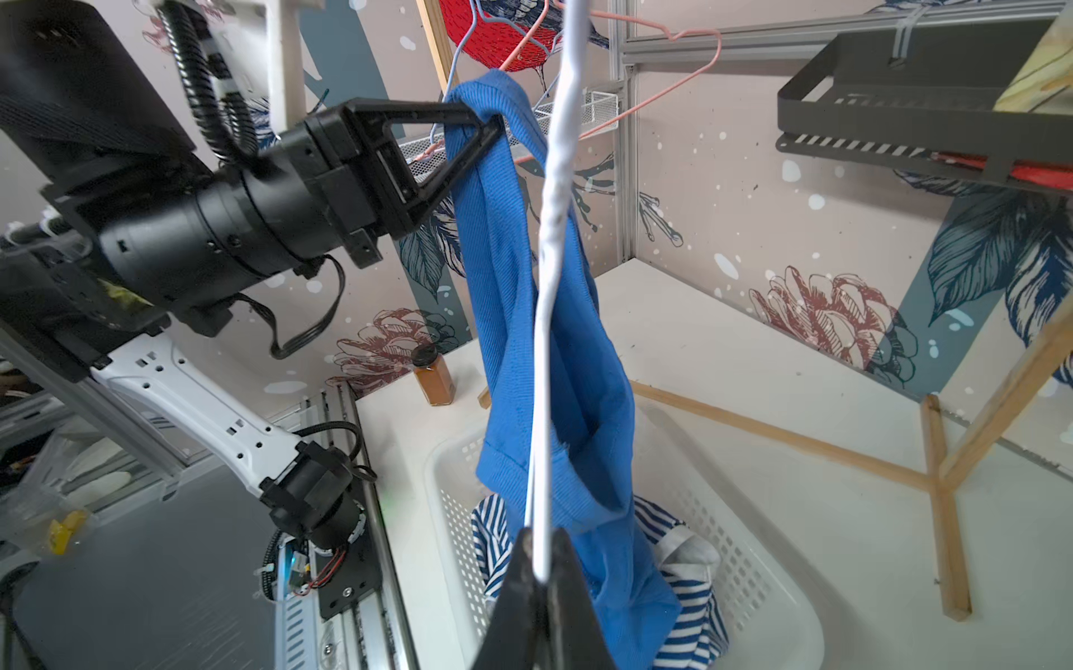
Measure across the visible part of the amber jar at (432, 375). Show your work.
Actual span: about 10.7 cm
Opposite edges: (421, 346), (444, 405)
Span in pixels = sqrt((444 - 421)^2 + (405 - 346)^2) = 63 px
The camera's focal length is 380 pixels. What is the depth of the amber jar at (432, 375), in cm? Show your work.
Distance = focal length * actual span / span in pixels = 380 * 10.7 / 63 = 64.5 cm
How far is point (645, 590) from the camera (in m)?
0.32
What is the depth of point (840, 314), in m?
0.62
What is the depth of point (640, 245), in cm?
96.7
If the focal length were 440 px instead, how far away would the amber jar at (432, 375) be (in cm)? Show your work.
Distance = focal length * actual span / span in pixels = 440 * 10.7 / 63 = 74.7 cm
